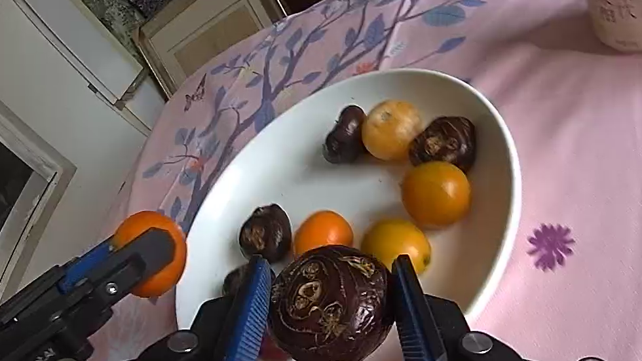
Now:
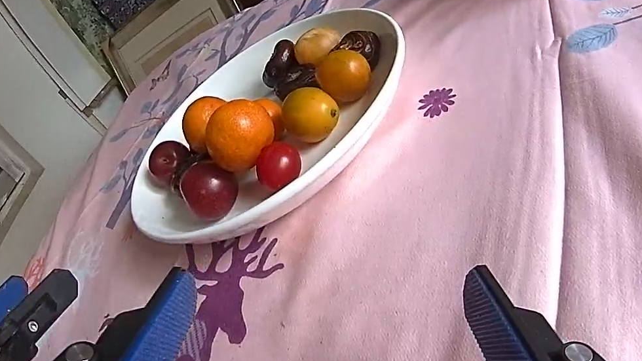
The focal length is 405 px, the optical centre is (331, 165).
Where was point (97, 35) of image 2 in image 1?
[126, 23]
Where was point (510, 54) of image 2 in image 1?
[640, 185]
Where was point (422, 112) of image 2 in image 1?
[533, 259]
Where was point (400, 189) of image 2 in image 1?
out of view
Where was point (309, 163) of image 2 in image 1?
hidden
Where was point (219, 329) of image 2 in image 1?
out of view
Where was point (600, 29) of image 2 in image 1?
out of view
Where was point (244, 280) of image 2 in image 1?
out of view
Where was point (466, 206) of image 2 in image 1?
out of view
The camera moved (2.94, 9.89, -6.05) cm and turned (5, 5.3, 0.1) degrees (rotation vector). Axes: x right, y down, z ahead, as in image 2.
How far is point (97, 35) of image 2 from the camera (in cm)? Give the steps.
Match in image 1: (126, 23)
Lens distortion: too large to triangulate
Depth by eye ≈ 143.0 cm
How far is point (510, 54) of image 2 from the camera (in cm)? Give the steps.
Match in image 1: (640, 185)
Lens distortion: too large to triangulate
Depth by eye ≈ 24.2 cm
